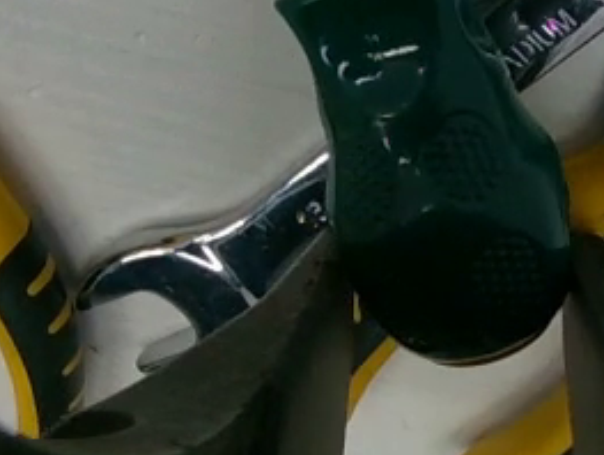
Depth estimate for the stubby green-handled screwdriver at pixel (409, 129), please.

116 mm

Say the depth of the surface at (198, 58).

142 mm

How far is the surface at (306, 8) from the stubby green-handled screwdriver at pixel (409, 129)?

20 mm

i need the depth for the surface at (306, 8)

114 mm

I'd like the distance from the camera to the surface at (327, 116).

121 mm

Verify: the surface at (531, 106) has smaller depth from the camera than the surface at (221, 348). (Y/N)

N

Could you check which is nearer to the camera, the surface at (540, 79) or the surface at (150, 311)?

The surface at (540, 79)

